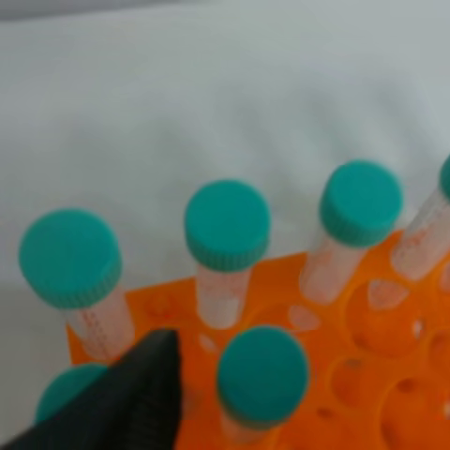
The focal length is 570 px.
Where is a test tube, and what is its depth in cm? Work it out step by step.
Location: (69, 255)
Edge pixels: (55, 306), (119, 252)
Span in the image = sqrt((119 - 55)**2 + (306 - 252)**2) = 84 px
True span ~ 1.8 cm
Distance from the camera = focal length * true span / span in the image = 570 * 1.8 / 84 = 12.2 cm
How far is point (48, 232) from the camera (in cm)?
12.5
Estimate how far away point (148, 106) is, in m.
0.290
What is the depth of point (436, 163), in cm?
29.3
